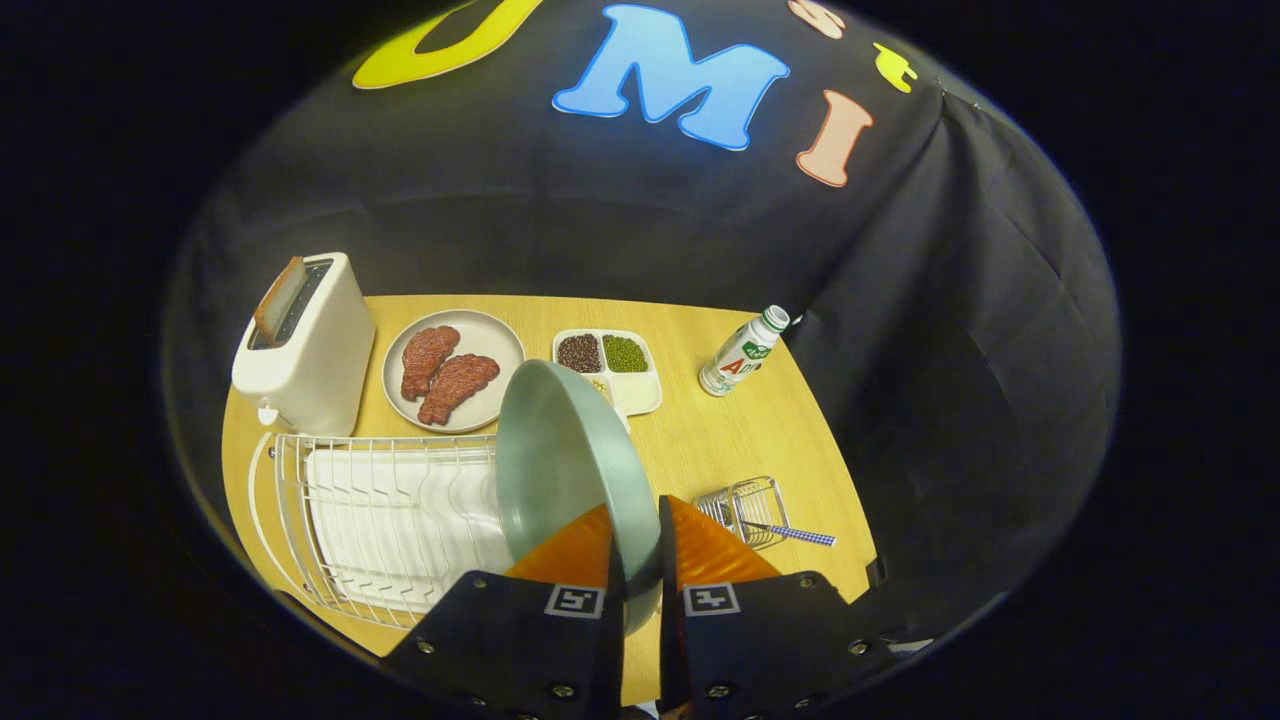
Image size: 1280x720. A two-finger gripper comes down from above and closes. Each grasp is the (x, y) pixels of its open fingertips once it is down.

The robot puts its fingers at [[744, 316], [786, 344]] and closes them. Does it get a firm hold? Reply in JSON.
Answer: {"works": true}

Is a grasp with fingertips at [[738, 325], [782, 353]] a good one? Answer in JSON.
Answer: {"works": false, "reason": "misses"}

